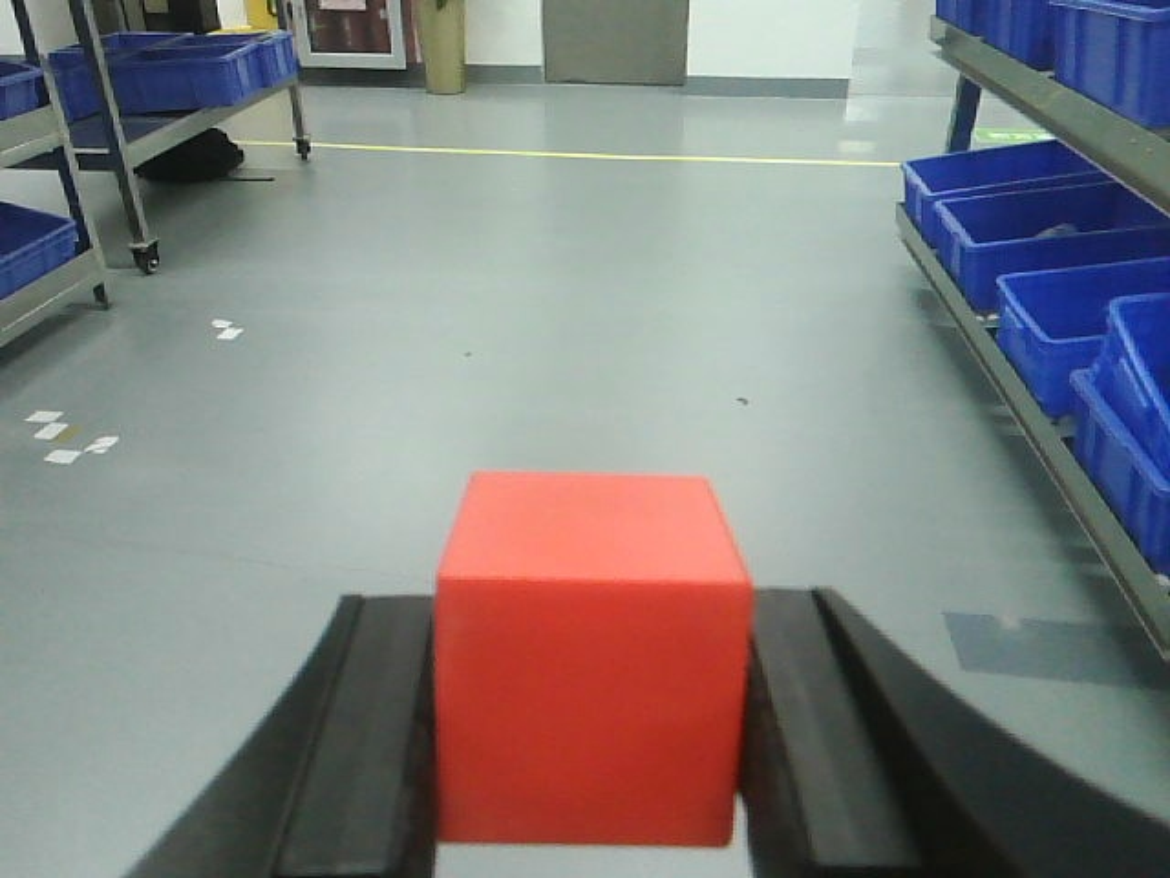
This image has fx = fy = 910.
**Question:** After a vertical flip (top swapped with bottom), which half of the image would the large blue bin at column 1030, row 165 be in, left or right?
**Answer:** right

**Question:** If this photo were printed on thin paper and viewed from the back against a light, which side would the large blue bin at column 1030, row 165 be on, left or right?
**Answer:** left

